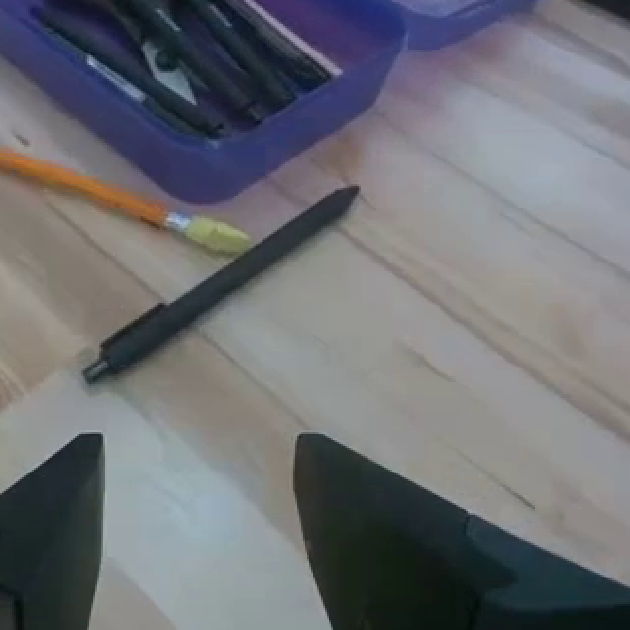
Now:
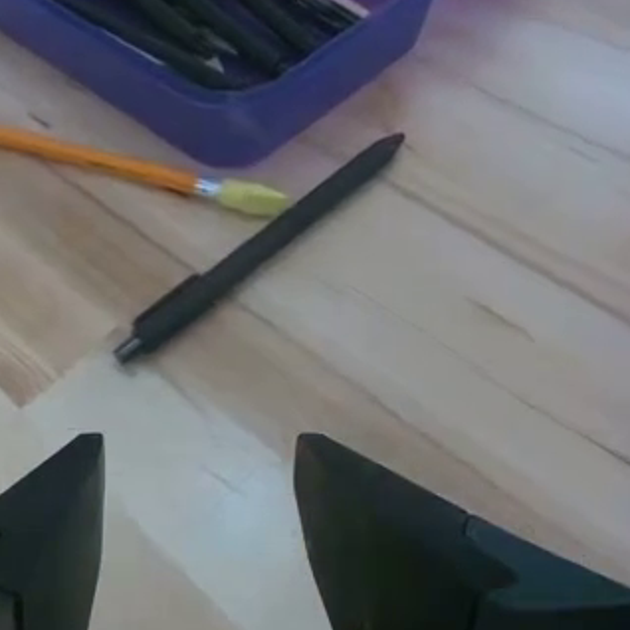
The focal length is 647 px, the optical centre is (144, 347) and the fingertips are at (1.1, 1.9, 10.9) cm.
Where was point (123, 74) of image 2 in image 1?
[105, 105]
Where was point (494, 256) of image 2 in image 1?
[428, 307]
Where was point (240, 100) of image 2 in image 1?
[216, 145]
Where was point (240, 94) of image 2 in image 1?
[215, 140]
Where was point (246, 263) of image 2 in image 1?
[209, 297]
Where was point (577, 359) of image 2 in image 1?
[493, 409]
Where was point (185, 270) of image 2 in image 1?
[152, 298]
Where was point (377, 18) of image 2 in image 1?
[346, 79]
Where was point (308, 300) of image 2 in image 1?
[262, 335]
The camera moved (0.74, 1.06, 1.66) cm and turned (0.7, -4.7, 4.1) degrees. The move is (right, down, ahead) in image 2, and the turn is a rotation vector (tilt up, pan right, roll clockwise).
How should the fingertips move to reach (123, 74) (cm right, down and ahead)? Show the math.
Same point in image 1: (105, 105)
Lens distortion: small
Without the rotation = (105, 105) rotated by (-0.7, 4.7, -4.1) degrees = (141, 116)
Parallax in y = 116 - 74 = 42 px
Pixels from centre = 116 - 347 = -231 px
Depth = (focal length × move down - pixels from centre × move ahead) / parallax = (647 × 1.06 - (-231) × 1.66) / 42 = (685.82 - (-383.46)) / 42 = 1069.28 / 42 = 25.5 cm
Right of the camera = (x - centre x) × depth / focal length = (123 - 144) × 25.5 / 647 = -0.8 cm
Down from the camera = (y - centre y) × depth / focal length = (74 - 347) × 25.5 / 647 = -10.8 cm
Offset = (right, down, depth) - fingertips = (-0.8, -10.8, 25.5) - (1.1, 1.9, 10.9) = (-1.9, -12.7, 14.6) cm
Would closing now pinch that exact spot? no
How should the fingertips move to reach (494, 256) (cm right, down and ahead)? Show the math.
Same point in image 1: (428, 307)
Lens distortion: small
Without the rotation = (428, 307) rotated by (-0.7, 4.7, -4.1) degrees = (490, 291)
Parallax in y = 291 - 256 = 35 px
Pixels from centre = 291 - 347 = -56 px
Depth = (focal length × move down - pixels from centre × move ahead) / parallax = (647 × 1.06 - (-56) × 1.66) / 35 = (685.82 - (-92.96)) / 35 = 778.78 / 35 = 22.3 cm
Right of the camera ≈ 12.2 cm
Down from the camera ≈ -3.2 cm
Offset = (right, down, depth) - fingertips = (12.2, -3.2, 22.3) - (1.1, 1.9, 10.9) = (11.1, -5.1, 11.4) cm
Would closing now pinch that exact spot? no
